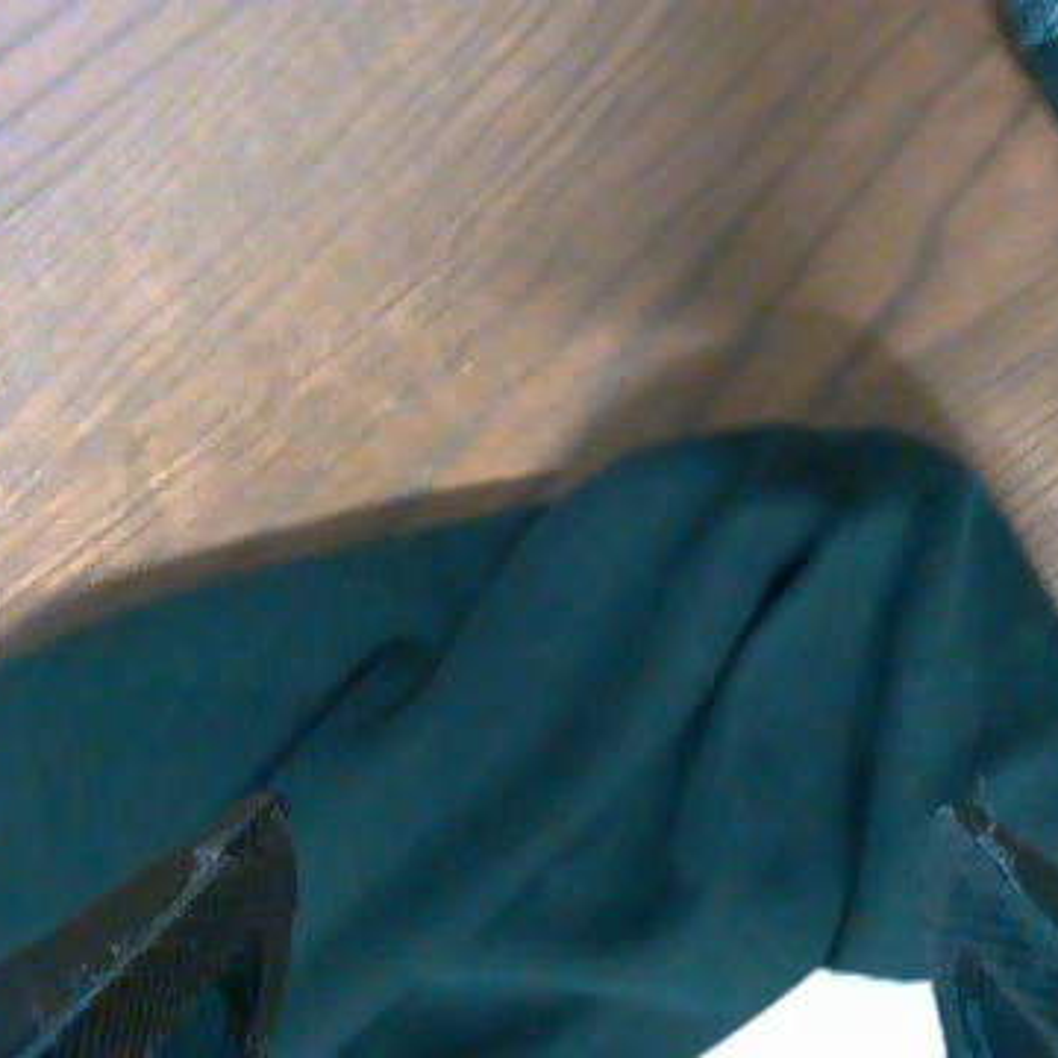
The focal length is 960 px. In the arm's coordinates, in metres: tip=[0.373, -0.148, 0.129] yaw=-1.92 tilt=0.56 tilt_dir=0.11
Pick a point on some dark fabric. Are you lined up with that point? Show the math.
Dark fabric: at (609, 715)
Where the gripper would land: (766, 709)
Error right in the image ≈ -0.038 m
Error up in the image ≈ -0.002 m
Image right, in the arm's axes = (cos(yaw), sin(yaw)) = (cos(-1.92), sin(-1.92)) = (-0.342, -0.940)
Image up, in the arm's axes = (-sin(yaw), cos(yaw)) = (0.940, -0.342)
Move = error right * image right + error up * image up = -0.038 * (-0.342, -0.940) + (-0.002) * (0.940, -0.342) = (0.011, 0.036) m
New position = tip + move = (0.373, -0.148) + (0.011, 0.036) = (0.384, -0.112) m
Distance to move = sqrt(0.011^2 + 0.036^2) = 0.038 m
Lined up (within 0.02 m)? 0.038 >= 0.02, so no
